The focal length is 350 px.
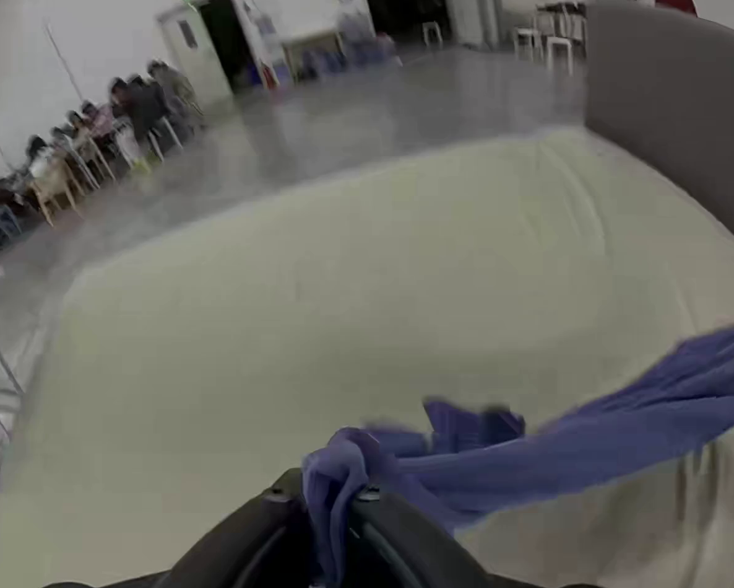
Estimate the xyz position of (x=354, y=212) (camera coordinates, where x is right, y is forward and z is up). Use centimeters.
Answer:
(-3.0, 88.9, 20.9)

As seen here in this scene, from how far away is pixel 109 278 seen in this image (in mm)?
937

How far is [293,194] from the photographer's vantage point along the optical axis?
1035mm

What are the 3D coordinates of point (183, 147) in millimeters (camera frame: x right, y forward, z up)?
(-2289, 3872, 1936)

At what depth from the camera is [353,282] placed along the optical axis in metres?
0.698

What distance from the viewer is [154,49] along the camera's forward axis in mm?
4448

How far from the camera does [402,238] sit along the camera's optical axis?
2.537 ft

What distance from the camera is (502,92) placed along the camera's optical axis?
319.0 cm

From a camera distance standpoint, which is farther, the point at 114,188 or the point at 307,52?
the point at 307,52

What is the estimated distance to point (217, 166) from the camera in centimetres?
295.5

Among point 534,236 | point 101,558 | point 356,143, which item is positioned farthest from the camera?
point 356,143

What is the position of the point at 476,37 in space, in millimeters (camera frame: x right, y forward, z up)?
(2043, 4984, 4449)

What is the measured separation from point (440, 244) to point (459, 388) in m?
0.340

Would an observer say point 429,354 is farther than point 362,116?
No

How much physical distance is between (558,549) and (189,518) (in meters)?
0.504

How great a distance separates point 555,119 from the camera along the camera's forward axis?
2494 millimetres

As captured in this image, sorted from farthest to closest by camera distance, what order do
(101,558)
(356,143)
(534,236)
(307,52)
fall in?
(307,52) > (356,143) > (534,236) > (101,558)

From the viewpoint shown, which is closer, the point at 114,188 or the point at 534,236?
the point at 534,236

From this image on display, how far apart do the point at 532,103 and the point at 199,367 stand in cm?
351.7

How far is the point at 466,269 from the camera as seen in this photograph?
0.671m

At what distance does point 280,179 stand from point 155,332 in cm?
192.0

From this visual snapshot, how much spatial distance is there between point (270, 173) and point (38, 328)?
2065 mm

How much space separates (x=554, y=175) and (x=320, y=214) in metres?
0.657
